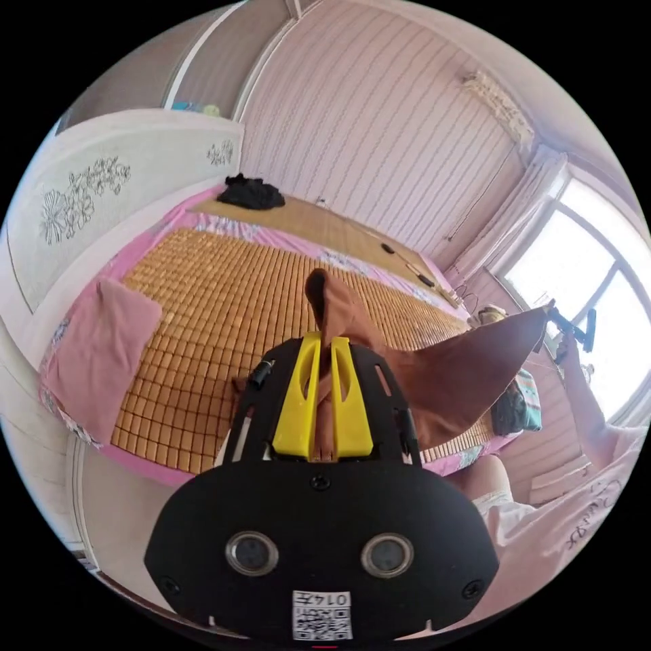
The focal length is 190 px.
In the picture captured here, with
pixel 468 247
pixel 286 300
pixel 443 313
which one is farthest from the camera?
pixel 468 247

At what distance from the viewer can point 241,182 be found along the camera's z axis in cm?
114.0

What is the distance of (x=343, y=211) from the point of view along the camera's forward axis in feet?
5.79

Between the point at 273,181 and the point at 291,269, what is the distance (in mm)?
1430

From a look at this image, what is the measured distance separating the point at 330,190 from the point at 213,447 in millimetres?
2092

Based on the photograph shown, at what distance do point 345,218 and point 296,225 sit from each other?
2.744 ft

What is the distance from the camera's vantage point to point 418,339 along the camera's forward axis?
0.86 metres

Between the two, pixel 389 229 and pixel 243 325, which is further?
pixel 389 229

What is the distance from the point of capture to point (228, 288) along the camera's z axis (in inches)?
22.79

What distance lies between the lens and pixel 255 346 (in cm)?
49.4

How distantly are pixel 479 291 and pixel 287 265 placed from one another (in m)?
2.29

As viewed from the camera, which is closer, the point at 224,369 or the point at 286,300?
the point at 224,369

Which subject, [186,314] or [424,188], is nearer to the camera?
[186,314]

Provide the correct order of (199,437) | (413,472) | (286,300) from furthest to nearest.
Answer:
1. (286,300)
2. (199,437)
3. (413,472)

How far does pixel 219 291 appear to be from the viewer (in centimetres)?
55.5

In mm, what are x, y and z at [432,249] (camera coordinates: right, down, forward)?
(1331, -1047, 2076)

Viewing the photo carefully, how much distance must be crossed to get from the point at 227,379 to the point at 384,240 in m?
1.88

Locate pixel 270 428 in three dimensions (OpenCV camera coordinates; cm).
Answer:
(-2.2, 3.7, 6.5)

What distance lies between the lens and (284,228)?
1038 mm

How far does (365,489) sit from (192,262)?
807 mm

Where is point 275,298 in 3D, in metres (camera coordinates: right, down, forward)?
(-0.180, -0.117, 0.638)

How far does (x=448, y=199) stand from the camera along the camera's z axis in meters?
1.57

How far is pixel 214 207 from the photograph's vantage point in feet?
3.01
